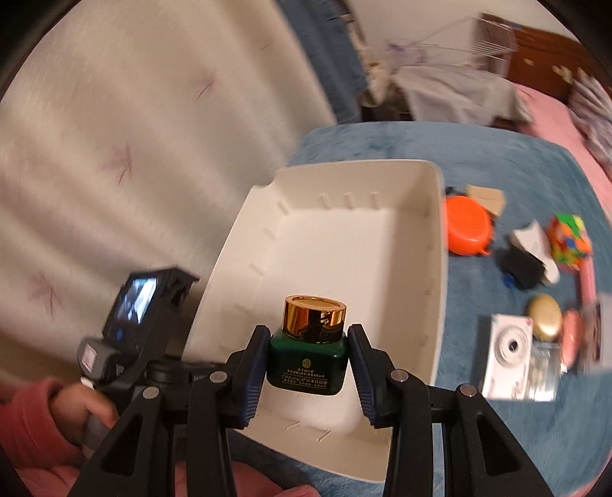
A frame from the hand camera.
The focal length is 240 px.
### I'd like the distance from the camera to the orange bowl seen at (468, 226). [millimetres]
Estimated at 231 millimetres.

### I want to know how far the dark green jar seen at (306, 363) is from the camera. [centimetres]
Roughly 9.4 centimetres from the viewpoint.

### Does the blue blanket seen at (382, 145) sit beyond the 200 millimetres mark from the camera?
Yes

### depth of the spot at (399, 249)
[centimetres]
I'd estimate 28.7 centimetres.

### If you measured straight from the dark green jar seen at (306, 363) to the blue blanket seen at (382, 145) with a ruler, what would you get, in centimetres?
It comes to 43.3 centimetres.

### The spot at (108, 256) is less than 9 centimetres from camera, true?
No

